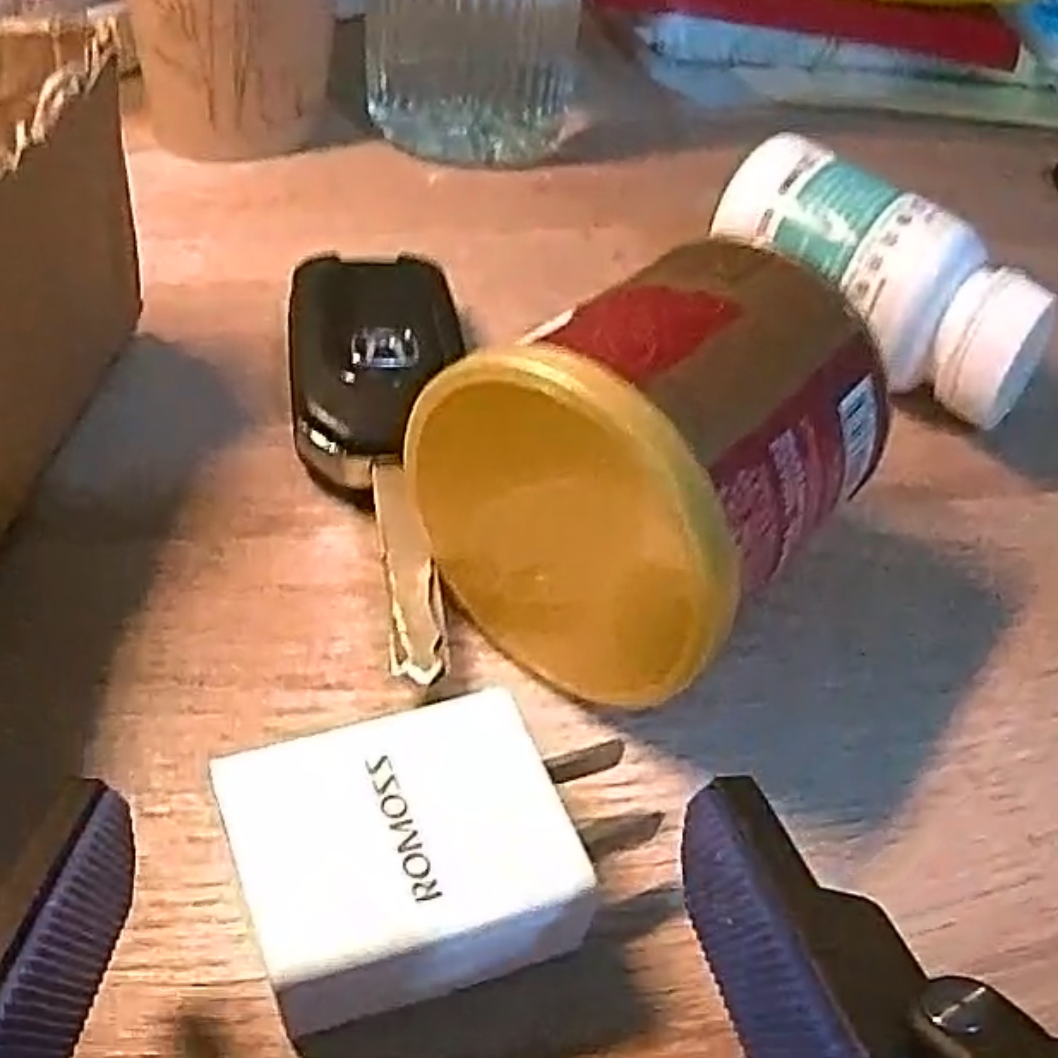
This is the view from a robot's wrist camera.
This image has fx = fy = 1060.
Q1. Express, in the camera's frame, the shift needed to bring the white charger at (x=403, y=885) to the location of the black car key at (x=371, y=369): left/right, up/down, forward/back. A rough figure will do.
A1. left: 0.01 meters, up: 0.07 meters, forward: 0.08 meters

Q2. In terms of the image's left and right, which way does the white charger go to reach the yellow lid?
A2. right

Q3. Depth from the camera, the white pill bottle as reference: is the yellow lid closer or farther?
A3. closer

Q4. Relative to the white pill bottle, which way is the yellow lid in the photo: right or left?
A4. left

Q5. Based on the image, is the yellow lid less than 0.04 meters across? (Y/N)
A5. N

Q6. Should the white pill bottle go down or up in the frame in order to reach the white charger?
A6. down

Q7. For the yellow lid to reach the white pill bottle, which vertical direction in the image does it need to move?
A7. up

